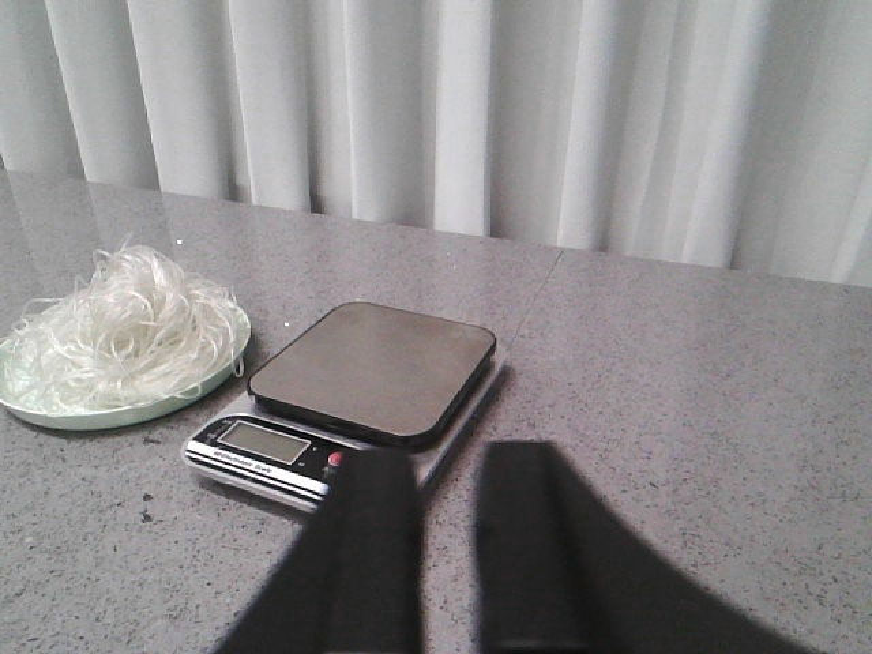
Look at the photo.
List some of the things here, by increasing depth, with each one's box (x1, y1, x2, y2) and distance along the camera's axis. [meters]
1. pale green plate: [0, 311, 251, 431]; 0.450 m
2. digital kitchen scale: [183, 302, 505, 511]; 0.453 m
3. white noodle bundle: [0, 245, 248, 416]; 0.467 m
4. white curtain: [0, 0, 872, 286]; 0.657 m

